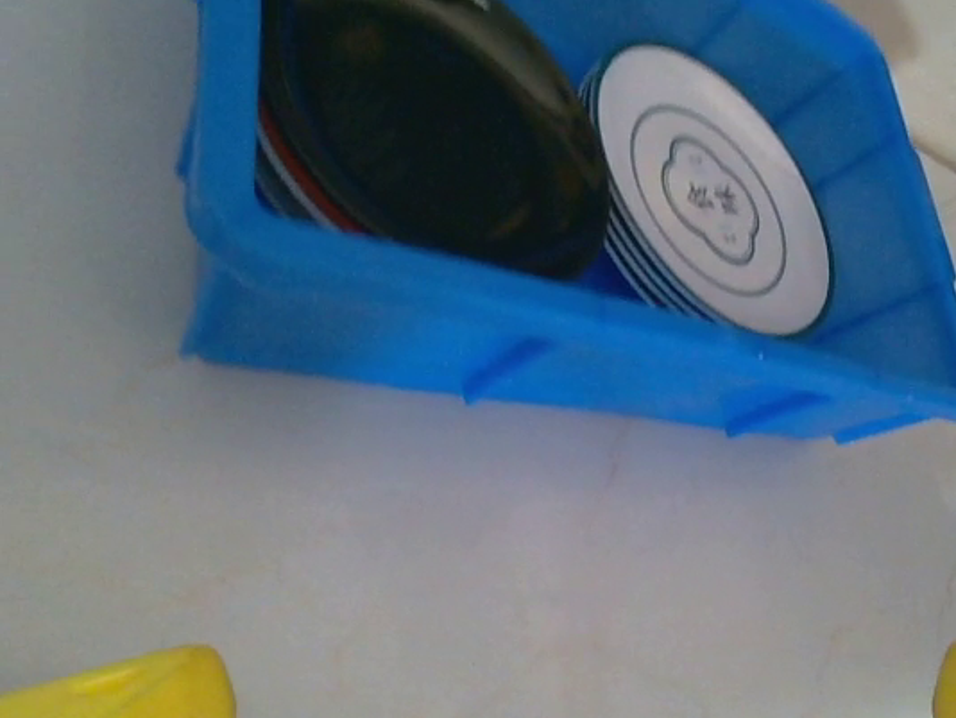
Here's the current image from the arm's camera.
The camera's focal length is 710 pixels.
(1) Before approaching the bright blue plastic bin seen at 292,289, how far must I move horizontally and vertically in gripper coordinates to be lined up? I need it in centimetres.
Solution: 6.6 cm to the left, 2.9 cm up
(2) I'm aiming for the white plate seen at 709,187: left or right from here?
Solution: Right
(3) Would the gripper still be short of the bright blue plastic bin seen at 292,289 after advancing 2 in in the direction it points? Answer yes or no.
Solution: Yes
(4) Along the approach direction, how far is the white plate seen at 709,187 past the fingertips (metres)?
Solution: 0.344 m
